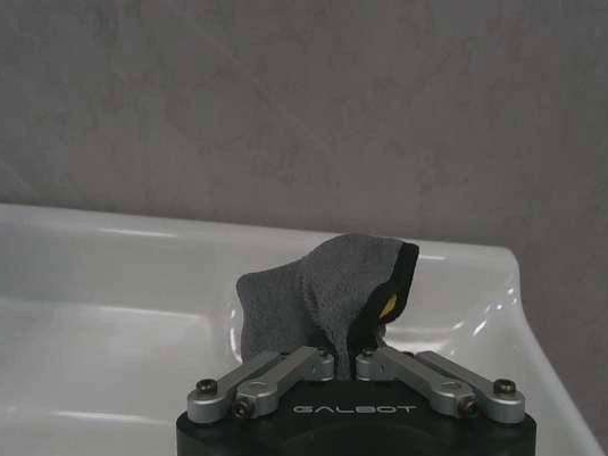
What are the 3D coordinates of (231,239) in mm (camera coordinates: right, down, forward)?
(-52, 8, 322)

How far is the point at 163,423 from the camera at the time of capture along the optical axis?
26.8 cm

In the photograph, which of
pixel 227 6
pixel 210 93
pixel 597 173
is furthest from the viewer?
pixel 597 173

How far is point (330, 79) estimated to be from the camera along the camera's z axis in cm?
28.9

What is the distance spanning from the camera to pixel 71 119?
0.301 metres

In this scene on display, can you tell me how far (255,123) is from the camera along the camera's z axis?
30.3 centimetres

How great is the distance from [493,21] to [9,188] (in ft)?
1.145

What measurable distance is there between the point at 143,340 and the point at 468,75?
0.941ft

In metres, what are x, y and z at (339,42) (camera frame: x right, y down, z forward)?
(0.022, -0.116, 0.278)

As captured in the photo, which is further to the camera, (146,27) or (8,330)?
(8,330)

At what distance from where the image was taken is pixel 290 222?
0.340 meters

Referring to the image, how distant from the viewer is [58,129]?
0.996 ft

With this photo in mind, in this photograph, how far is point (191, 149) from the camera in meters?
0.311

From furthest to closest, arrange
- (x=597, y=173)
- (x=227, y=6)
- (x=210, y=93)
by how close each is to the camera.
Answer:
(x=597, y=173)
(x=210, y=93)
(x=227, y=6)

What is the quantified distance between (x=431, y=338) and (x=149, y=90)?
259 mm

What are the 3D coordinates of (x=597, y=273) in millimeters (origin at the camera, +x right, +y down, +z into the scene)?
(252, 39, 370)

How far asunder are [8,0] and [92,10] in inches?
1.86

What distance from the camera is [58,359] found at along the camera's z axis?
0.969 feet

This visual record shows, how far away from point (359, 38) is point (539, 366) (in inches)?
9.24

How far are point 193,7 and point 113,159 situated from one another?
0.386 feet

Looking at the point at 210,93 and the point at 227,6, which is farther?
the point at 210,93

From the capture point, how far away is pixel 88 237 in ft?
1.034
